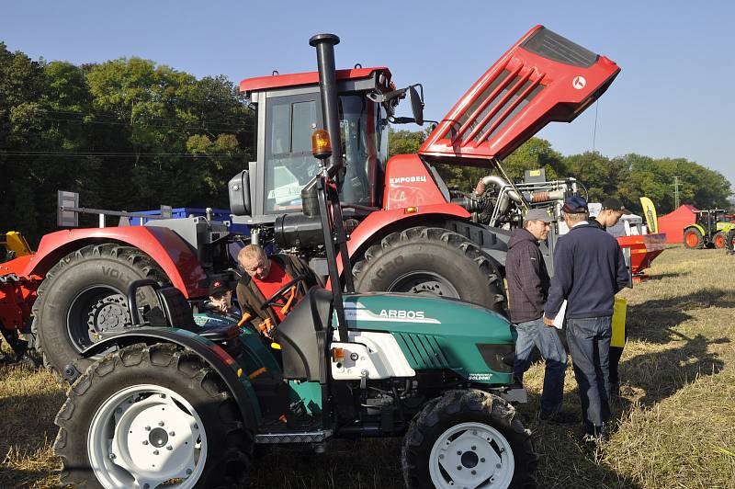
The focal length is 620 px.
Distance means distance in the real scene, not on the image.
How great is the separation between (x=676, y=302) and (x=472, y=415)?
8064 millimetres

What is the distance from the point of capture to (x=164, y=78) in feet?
133

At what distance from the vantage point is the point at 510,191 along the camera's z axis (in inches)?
252

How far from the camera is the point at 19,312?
6340 millimetres

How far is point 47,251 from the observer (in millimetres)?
5938

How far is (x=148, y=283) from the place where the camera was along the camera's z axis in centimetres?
370

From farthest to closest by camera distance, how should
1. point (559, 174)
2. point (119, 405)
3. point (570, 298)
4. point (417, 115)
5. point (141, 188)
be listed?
point (559, 174), point (141, 188), point (417, 115), point (570, 298), point (119, 405)

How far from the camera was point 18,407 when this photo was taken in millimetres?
5086

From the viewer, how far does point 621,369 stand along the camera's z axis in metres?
5.79

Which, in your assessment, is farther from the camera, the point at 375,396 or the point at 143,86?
the point at 143,86

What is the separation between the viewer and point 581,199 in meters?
4.52

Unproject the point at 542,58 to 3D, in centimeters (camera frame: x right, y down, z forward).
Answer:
(173, -184, 618)

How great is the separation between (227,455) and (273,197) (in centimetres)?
350

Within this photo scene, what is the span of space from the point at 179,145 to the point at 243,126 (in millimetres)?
6530

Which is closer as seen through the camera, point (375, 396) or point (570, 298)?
point (375, 396)

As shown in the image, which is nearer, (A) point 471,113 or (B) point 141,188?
(A) point 471,113

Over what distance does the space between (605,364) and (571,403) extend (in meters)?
0.80

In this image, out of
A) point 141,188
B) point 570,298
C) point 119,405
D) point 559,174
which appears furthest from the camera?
point 559,174

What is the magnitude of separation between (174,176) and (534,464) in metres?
36.6

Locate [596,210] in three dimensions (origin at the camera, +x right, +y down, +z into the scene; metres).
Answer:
(4.54, -0.68, 12.34)

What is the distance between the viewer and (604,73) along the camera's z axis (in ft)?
19.8

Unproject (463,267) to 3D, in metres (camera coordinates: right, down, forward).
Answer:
(0.82, 0.20, 5.35)

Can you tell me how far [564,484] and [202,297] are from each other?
3653 millimetres
